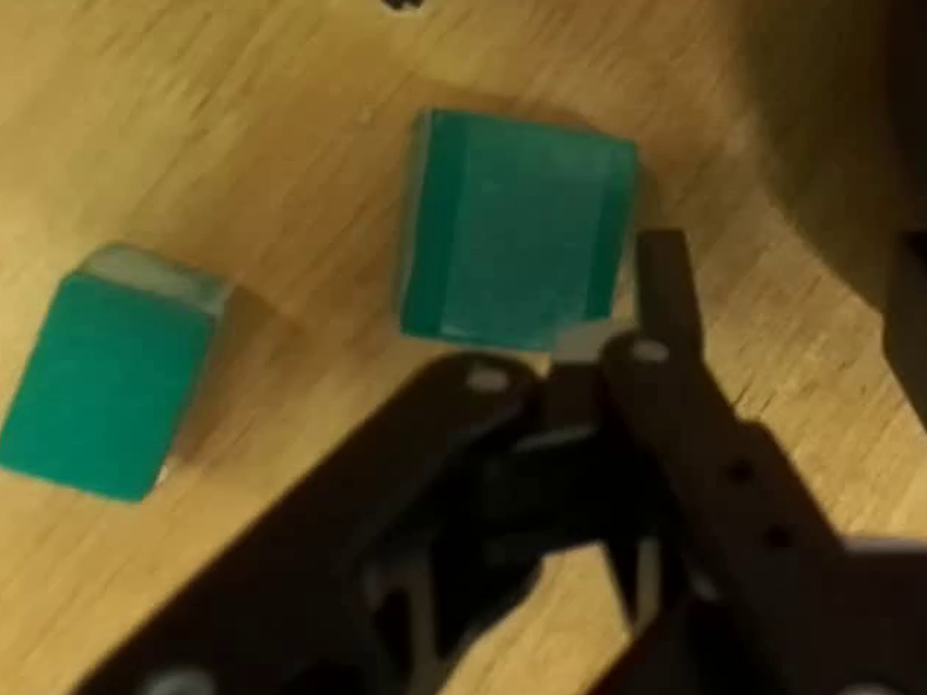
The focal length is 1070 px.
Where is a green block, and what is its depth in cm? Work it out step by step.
Location: (132, 319)
Edge pixels: (68, 484), (157, 258)
Size in pixels = √((157 - 68)² + (484 - 258)²) = 243 px
Actual size ≈ 4.0 cm
Depth = focal length × actual size / size in pixels = 1070 × 4.0 / 243 = 17.6 cm
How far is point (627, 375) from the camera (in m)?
0.120
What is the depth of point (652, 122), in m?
0.222
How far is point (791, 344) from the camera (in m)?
0.236
